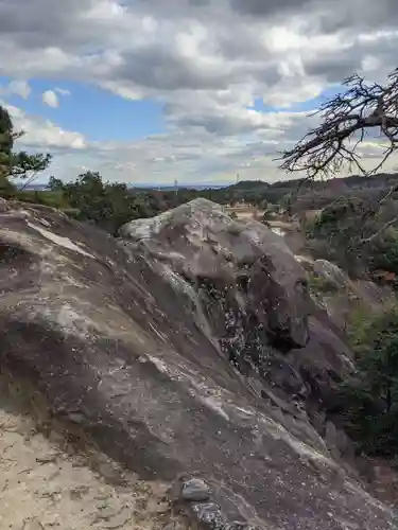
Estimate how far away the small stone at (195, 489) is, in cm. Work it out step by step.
Edges: (181, 489), (210, 489)
True size ≈ 20.7 cm
Apparent size = 210 − 181 = 29 px
Focal length ≈ 650 px
Distance = focal length × true size / apparent size = 650 × 20.7 / 29 = 464.0 cm
